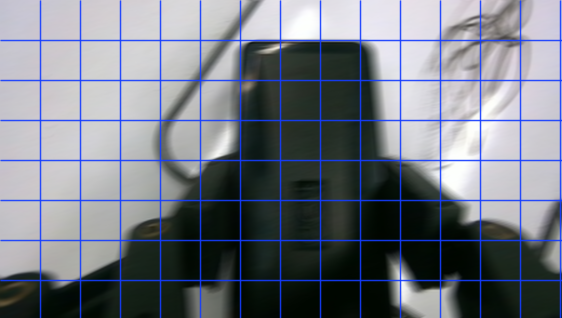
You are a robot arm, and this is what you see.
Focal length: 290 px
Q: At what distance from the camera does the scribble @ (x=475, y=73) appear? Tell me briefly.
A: 13.2cm.
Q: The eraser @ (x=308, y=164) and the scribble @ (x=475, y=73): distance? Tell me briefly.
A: Around 10.5cm, point to point.
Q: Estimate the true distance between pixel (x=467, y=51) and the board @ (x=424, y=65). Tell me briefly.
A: Best guess: 2.2cm.
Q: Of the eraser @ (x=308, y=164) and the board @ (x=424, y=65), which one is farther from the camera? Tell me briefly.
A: The board sits farther back.
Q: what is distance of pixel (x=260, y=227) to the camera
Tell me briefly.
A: That's 7.8cm.
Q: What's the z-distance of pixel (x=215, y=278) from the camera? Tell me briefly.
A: Close to 7.1cm.
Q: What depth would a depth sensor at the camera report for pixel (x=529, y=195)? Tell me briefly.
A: Around 11.9cm.
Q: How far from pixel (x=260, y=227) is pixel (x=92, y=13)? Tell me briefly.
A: About 15.6cm.
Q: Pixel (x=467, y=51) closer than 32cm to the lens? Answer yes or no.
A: Yes.
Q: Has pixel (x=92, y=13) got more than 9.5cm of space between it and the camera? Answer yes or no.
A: Yes.
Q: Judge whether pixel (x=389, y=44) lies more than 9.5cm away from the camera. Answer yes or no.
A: Yes.
